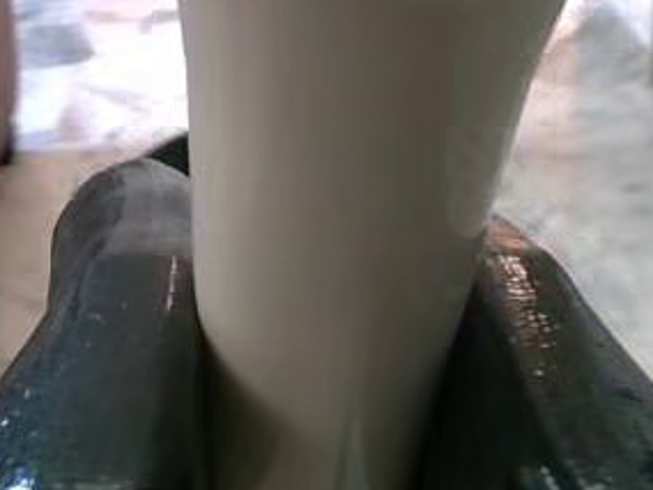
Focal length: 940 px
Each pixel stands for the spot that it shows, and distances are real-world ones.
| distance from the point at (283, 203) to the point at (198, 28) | 14 mm |
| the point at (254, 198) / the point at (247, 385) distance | 17 mm |
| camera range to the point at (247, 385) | 72 mm |
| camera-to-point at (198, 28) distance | 64 mm |
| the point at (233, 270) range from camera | 66 mm |
